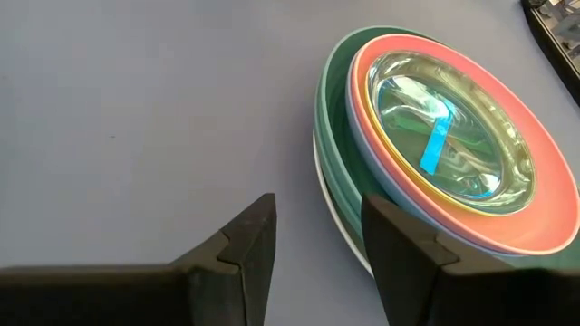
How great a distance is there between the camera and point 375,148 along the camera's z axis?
0.18 metres

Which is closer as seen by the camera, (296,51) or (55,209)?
(55,209)

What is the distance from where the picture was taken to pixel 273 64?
0.871 feet

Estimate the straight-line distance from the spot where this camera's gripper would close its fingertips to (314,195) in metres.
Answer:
0.11

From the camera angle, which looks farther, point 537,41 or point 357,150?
point 537,41

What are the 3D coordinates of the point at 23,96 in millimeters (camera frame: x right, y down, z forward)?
(-165, -42, 180)

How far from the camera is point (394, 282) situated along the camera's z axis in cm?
8.0

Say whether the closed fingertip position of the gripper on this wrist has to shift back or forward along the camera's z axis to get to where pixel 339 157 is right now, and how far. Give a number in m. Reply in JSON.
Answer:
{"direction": "forward", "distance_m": 0.064}

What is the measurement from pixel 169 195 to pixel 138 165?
2.8cm

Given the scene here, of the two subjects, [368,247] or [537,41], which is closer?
[368,247]

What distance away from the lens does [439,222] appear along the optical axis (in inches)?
6.60

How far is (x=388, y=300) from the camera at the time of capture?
8.5 cm

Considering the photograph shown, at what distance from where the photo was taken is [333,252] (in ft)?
0.66

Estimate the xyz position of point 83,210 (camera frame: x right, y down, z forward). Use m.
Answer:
(-0.115, 0.026, 0.163)

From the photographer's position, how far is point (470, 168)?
22.4cm

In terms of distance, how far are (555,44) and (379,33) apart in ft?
1.47

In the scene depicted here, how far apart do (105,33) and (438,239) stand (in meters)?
0.26

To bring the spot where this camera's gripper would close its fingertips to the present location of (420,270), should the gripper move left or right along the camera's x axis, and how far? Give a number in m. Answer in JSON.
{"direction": "right", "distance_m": 0.020}

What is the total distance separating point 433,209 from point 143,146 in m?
0.18

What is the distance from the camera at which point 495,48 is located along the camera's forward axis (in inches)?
17.50

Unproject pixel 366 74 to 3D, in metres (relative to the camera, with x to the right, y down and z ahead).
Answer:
(0.055, -0.064, 0.210)

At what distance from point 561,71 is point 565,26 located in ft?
0.32

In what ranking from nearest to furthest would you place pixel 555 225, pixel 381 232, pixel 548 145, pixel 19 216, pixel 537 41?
pixel 381 232
pixel 19 216
pixel 555 225
pixel 548 145
pixel 537 41

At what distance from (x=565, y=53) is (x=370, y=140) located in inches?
21.09

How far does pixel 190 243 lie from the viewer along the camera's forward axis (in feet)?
0.57

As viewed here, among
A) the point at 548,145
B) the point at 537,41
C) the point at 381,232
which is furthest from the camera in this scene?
the point at 537,41

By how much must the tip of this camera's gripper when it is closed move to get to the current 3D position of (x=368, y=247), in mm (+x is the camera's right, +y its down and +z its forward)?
(16, 10, -10)
